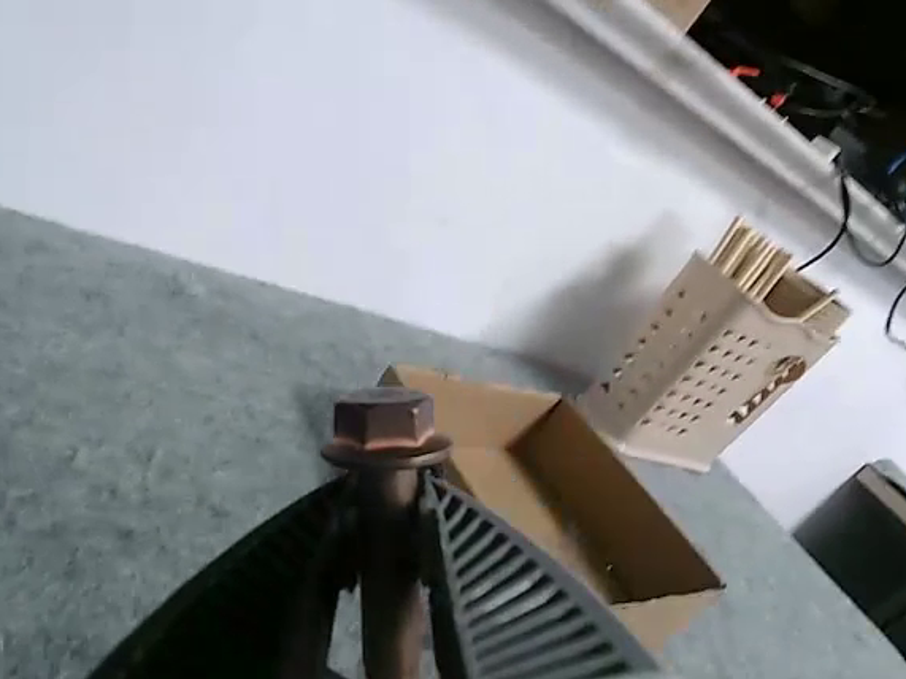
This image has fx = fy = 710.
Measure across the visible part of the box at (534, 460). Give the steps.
Physical size ≈ 19.2 cm
Opposite edges: (428, 370), (705, 607)
Size in the image = √((705 − 428)² + (607 − 370)²) = 365 px
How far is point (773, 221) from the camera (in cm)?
66.1
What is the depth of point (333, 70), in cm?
42.1
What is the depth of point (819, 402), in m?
0.89
